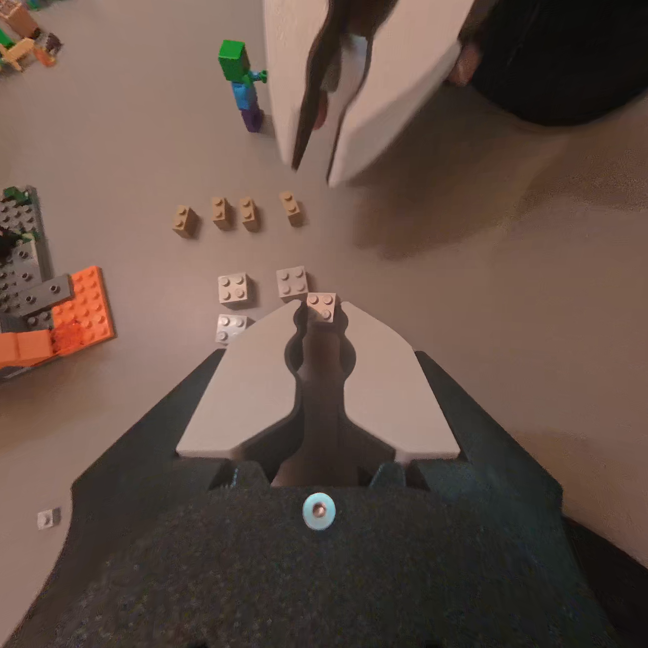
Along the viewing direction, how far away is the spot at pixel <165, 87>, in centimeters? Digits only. 19.8
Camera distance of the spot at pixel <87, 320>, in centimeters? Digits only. 16.1
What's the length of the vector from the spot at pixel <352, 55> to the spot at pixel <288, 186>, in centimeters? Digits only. 10.9
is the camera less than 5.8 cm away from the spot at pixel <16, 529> No
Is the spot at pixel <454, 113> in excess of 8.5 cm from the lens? Yes
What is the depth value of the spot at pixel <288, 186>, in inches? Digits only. 6.8
